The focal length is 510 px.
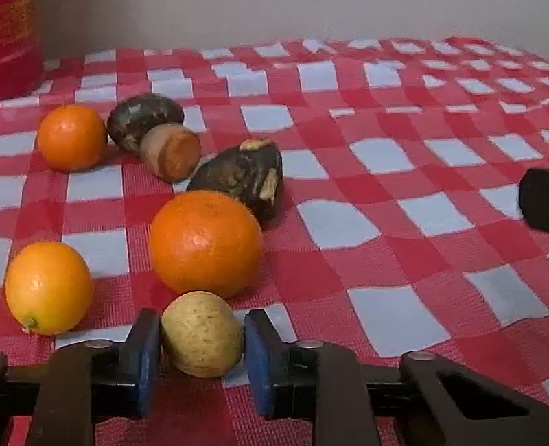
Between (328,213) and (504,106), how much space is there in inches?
9.96

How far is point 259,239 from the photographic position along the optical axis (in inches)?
7.51

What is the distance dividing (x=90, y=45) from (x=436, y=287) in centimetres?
43.0

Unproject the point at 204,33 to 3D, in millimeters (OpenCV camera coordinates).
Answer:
(-72, -202, 517)

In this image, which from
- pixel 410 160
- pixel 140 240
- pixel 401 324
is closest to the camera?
pixel 401 324

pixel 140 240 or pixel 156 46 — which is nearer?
pixel 140 240

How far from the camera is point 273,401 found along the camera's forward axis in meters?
0.103

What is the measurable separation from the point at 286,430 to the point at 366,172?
0.583 feet

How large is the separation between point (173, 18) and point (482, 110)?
32.0 centimetres

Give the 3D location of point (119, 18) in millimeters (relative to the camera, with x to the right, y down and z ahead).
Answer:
(-155, -210, 480)

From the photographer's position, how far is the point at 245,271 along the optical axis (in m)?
0.186

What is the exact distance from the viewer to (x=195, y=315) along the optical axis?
14.3cm

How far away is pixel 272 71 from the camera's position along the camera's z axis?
38.8 cm

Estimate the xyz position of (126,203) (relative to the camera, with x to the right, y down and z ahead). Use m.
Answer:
(-0.075, -0.010, 0.253)

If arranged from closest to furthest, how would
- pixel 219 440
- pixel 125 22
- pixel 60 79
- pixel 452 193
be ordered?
pixel 219 440, pixel 452 193, pixel 60 79, pixel 125 22

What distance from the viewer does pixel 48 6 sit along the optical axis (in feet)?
1.469

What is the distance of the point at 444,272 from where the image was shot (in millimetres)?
221

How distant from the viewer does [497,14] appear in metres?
0.613

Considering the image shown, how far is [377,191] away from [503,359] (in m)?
0.125

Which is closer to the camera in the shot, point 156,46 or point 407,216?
point 407,216

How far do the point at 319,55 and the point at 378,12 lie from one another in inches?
5.09

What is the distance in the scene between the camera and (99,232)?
230 mm

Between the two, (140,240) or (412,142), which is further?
(412,142)
